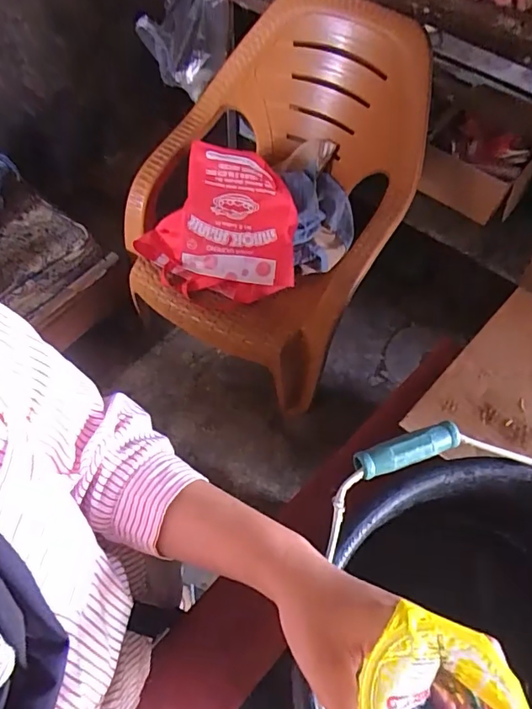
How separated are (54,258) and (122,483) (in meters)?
0.921

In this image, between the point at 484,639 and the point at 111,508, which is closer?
the point at 484,639

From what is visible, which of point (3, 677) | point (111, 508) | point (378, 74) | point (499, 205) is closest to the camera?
point (3, 677)

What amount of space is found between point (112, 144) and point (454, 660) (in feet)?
5.343

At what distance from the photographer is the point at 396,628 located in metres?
0.231

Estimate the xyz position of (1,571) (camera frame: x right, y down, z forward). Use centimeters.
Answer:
(-10.8, 8.8, 19.9)

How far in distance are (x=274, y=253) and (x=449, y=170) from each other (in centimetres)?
58.8

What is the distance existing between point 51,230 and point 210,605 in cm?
94.6

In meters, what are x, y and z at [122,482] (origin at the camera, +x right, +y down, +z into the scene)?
(-0.100, 0.088, 0.340)

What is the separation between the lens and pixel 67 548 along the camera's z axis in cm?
29.4

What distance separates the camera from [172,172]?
3.689 ft

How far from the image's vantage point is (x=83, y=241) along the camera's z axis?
1.136 metres

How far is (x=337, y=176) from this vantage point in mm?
1297

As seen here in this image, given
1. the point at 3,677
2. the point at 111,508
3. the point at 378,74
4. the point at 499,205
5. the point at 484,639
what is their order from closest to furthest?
the point at 3,677 → the point at 484,639 → the point at 111,508 → the point at 378,74 → the point at 499,205

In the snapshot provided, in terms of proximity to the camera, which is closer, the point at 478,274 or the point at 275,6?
the point at 275,6

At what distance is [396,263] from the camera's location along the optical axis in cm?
144.6

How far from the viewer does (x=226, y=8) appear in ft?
3.994

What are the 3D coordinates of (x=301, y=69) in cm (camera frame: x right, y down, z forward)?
(8.3, -66.1, 114.9)

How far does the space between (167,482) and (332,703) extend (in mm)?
162

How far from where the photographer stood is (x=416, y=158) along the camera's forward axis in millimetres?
1116

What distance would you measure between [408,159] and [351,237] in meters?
0.218

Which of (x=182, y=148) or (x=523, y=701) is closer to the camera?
(x=523, y=701)

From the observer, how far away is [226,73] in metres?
1.226
